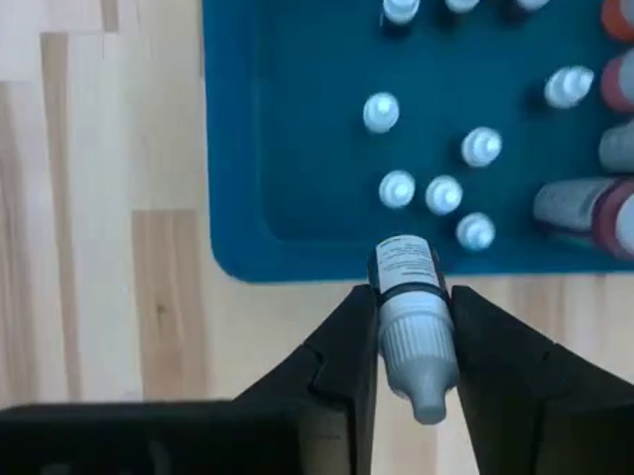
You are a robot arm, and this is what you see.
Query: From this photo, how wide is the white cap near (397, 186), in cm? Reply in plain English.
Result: About 2 cm, judging by the image.
